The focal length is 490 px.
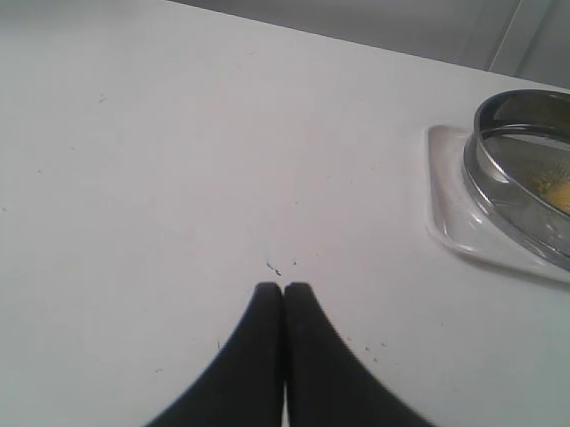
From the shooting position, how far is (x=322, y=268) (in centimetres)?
34.8

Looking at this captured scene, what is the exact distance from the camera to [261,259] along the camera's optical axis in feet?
1.132

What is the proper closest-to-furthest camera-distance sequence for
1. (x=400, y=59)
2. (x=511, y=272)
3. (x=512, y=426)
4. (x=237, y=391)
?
1. (x=237, y=391)
2. (x=512, y=426)
3. (x=511, y=272)
4. (x=400, y=59)

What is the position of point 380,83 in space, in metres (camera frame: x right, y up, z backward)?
(0.114, 0.156, -0.589)

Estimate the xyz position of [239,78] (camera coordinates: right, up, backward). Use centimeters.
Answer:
(-5.1, 15.2, -54.9)

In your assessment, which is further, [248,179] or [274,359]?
[248,179]

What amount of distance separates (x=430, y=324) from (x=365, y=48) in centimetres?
45.1

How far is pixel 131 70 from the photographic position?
1.724ft

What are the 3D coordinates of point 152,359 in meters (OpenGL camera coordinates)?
(-0.073, -0.080, -0.278)

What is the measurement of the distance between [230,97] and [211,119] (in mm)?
51

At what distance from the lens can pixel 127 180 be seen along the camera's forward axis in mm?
386

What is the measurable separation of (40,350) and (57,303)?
0.103ft

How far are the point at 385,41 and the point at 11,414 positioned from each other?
0.962m

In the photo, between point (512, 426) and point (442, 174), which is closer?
point (512, 426)

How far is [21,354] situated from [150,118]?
0.252m

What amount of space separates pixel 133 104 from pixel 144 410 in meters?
0.308

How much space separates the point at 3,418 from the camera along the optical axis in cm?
24.4

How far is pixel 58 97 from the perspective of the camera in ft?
1.516

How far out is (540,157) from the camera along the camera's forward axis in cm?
49.7

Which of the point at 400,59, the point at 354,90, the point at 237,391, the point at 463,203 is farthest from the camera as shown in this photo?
the point at 400,59

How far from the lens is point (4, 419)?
243 millimetres

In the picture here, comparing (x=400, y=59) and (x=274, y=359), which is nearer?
(x=274, y=359)

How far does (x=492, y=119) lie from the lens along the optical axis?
0.486m
